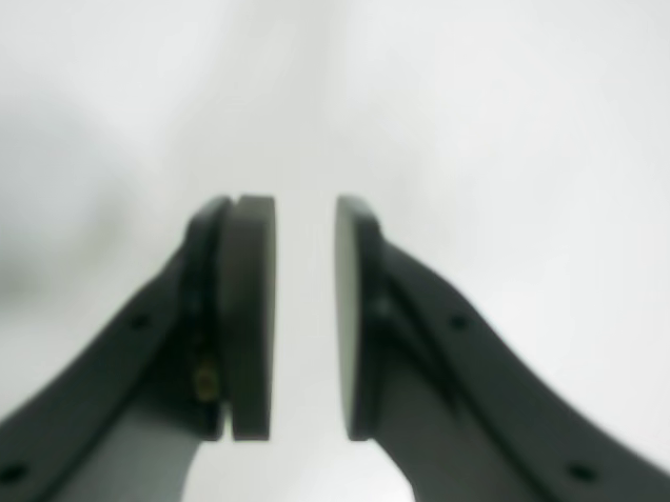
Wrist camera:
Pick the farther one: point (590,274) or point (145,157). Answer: Point (590,274)
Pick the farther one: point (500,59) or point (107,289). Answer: Point (500,59)
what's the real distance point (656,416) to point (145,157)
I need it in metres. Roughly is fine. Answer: About 0.24 m
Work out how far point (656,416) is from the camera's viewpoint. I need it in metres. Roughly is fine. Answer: About 0.26 m
